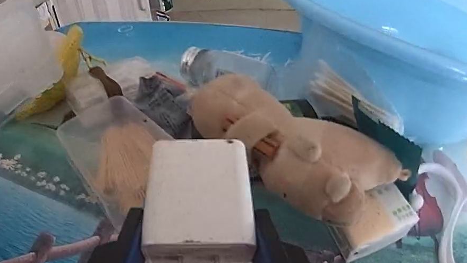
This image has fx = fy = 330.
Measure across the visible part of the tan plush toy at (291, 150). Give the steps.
True span: about 4.0 cm
Edge pixels: (270, 190), (310, 118)
Span in pixels = sqrt((310 - 270)^2 + (190 - 118)^2) = 82 px
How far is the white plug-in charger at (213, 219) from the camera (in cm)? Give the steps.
True span: about 3.8 cm
Edge pixels: (143, 219), (253, 219)
Span in pixels = 253 - 143 = 110 px
Depth = focal length * true span / span in pixels = 330 * 3.8 / 110 = 11.4 cm
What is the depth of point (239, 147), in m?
0.13
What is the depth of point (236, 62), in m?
0.25
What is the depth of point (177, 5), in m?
1.68
